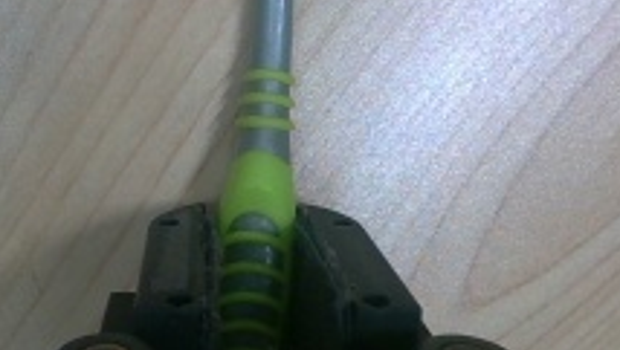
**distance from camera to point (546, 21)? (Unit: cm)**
11.4 cm.

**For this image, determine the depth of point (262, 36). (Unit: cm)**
That's 10.1 cm.

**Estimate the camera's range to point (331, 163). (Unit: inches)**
Approximately 4.3 in.

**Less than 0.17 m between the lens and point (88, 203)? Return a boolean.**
True

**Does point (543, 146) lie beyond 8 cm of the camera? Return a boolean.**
True

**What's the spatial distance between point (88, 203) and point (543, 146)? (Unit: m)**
Approximately 0.078 m.

